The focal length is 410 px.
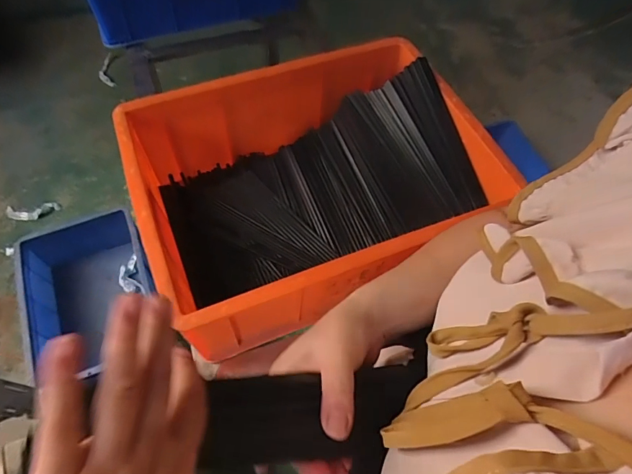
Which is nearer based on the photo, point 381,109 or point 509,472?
point 509,472

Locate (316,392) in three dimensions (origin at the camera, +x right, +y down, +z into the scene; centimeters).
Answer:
(0.0, 10.5, 28.0)

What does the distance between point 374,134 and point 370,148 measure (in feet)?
0.07

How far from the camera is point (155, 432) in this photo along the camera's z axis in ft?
0.65

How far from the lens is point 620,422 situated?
0.17 m

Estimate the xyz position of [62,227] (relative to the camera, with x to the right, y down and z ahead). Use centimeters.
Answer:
(-83.0, -3.2, 131.4)

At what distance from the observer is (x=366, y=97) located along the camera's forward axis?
2.136ft

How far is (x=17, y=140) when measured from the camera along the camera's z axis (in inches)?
66.85

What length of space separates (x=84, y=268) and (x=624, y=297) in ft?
5.06

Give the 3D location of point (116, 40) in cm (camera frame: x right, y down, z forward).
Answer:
(-43.7, -43.0, 88.5)

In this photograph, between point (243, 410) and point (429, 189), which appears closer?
point (243, 410)

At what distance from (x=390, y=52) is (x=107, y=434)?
68.0 centimetres

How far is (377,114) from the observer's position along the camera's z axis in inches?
24.74

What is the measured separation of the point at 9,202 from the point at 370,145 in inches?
62.54

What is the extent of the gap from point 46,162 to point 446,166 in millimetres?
1703

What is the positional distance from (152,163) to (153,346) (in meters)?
0.50

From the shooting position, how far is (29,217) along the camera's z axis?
5.047 feet

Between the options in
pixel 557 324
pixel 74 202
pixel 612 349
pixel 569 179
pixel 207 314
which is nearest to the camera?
pixel 612 349

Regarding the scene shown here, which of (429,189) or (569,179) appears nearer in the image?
(569,179)

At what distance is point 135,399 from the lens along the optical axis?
19.0 cm

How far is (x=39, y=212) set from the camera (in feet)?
5.08

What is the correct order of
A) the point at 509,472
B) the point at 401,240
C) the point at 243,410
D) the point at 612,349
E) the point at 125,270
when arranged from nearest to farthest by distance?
1. the point at 509,472
2. the point at 612,349
3. the point at 243,410
4. the point at 401,240
5. the point at 125,270

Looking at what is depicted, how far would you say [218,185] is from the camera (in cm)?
68.0
